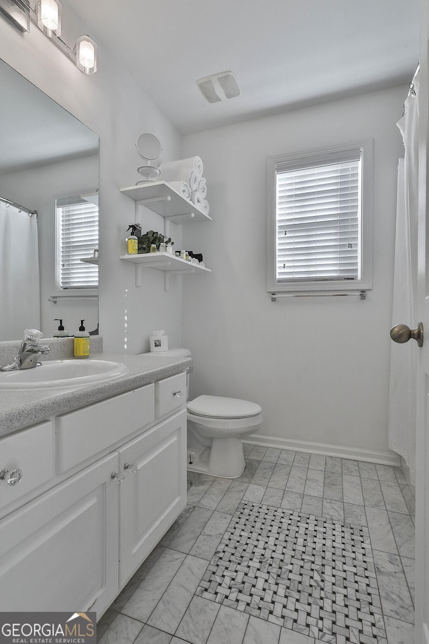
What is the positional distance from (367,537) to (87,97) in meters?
2.54

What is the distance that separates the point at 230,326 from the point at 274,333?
36 centimetres

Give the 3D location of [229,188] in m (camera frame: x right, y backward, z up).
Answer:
(0.12, -2.61, 1.05)

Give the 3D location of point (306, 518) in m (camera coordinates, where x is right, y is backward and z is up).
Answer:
(0.47, -1.66, -0.99)

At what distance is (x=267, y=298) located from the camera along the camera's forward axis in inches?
99.1

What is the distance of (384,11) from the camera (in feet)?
5.35

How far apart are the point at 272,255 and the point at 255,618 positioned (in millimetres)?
2050

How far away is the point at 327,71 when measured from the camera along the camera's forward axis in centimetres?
203

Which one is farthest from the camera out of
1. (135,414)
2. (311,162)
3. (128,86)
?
(311,162)

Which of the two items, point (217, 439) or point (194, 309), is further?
point (194, 309)

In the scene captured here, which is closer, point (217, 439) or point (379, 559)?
point (379, 559)

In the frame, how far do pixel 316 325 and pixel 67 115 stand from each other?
76.8 inches

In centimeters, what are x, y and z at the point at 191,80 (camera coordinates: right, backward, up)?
(-15, -210, 154)

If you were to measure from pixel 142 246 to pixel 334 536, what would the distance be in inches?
71.2

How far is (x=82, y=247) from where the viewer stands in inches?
64.6

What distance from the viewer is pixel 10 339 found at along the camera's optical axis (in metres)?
1.30

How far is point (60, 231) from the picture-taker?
4.99 ft

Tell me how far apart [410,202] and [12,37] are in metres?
1.98

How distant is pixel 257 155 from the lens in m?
2.53

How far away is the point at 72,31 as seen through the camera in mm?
1583

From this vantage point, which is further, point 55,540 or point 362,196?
point 362,196

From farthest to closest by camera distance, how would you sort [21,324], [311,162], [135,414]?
[311,162] → [21,324] → [135,414]

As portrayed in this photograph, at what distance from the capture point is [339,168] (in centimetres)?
233
